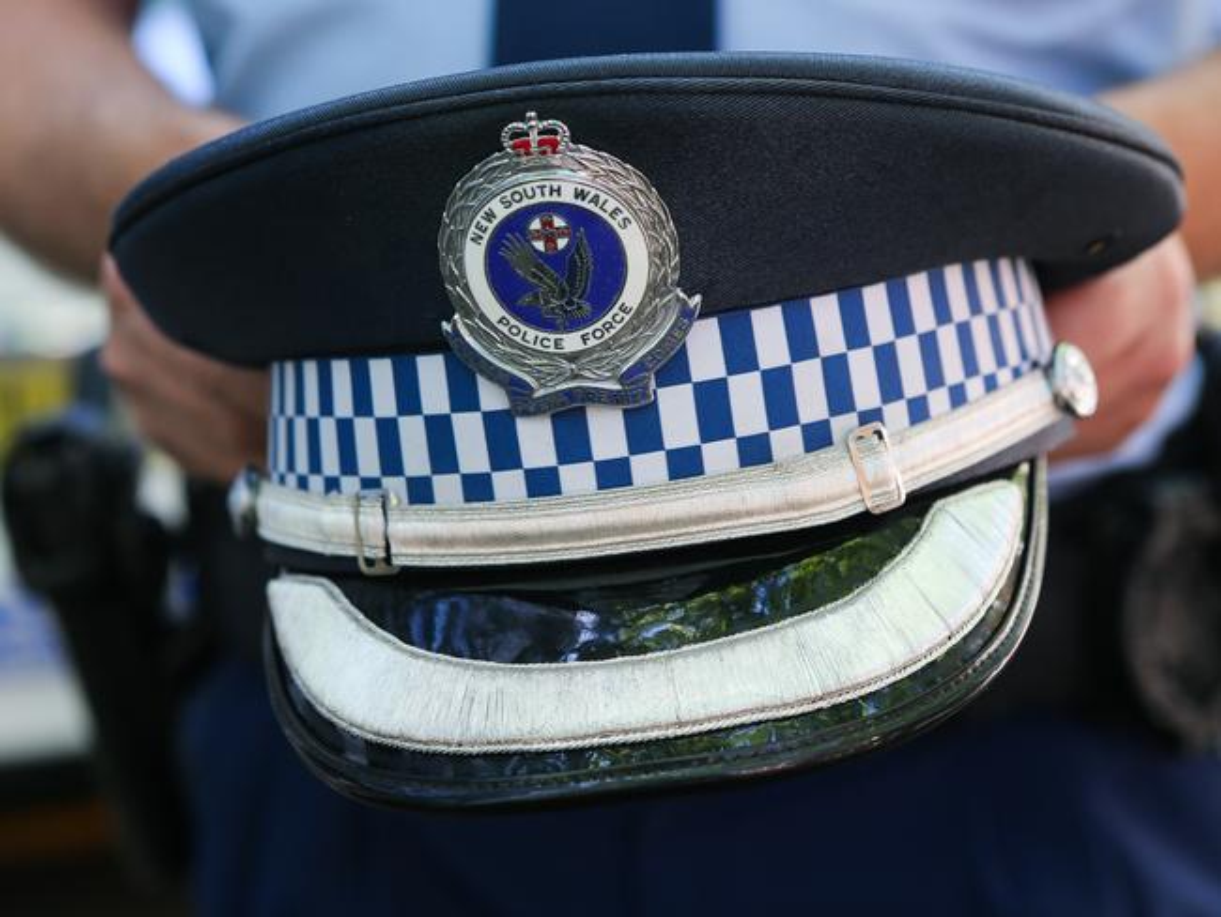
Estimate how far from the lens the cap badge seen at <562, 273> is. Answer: I'd estimate 0.400 m.
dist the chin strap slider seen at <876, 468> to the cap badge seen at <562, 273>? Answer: Best guess: 0.085 m.
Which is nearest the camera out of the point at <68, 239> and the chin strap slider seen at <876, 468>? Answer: The nearer one is the chin strap slider seen at <876, 468>.
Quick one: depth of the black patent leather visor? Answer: Looks like 0.414 m.
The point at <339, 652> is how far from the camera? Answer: 0.426 m or so.
